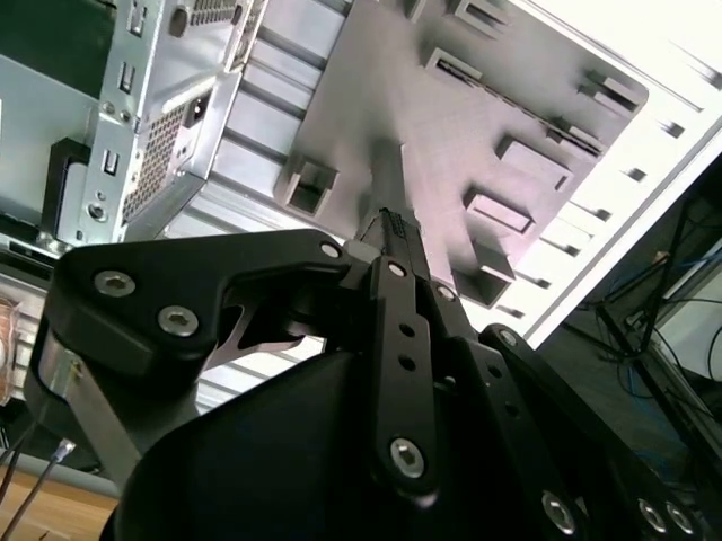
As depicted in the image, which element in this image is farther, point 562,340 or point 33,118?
point 562,340

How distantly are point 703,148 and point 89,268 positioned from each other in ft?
1.39

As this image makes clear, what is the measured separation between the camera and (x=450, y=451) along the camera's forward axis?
78mm

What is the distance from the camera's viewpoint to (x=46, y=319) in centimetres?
7.6

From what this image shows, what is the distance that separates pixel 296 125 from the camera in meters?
0.34

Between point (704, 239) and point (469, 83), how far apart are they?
1.26 meters

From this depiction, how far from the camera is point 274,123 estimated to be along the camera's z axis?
0.34m

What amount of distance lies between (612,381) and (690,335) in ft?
1.15

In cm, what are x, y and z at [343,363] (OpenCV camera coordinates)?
(-0.3, 1.9, 8.7)

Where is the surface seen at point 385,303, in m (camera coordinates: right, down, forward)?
(0.006, 0.008, 0.101)

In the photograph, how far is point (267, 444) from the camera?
0.06 metres

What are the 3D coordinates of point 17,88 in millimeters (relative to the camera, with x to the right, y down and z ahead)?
(-144, -76, 186)

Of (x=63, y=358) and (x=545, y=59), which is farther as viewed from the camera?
(x=545, y=59)

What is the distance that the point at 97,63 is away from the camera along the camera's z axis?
30.1 cm

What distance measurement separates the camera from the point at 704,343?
4.314ft

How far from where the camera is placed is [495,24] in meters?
0.28

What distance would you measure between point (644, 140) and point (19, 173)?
15.94 inches

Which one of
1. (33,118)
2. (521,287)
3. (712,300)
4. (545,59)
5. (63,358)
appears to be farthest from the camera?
(712,300)

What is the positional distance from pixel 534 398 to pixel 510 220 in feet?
0.92

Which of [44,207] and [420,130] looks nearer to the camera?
[44,207]

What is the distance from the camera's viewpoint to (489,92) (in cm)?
30.1

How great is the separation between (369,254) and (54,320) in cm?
8.5

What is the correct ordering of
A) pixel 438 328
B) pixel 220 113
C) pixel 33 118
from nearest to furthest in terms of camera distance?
1. pixel 438 328
2. pixel 33 118
3. pixel 220 113
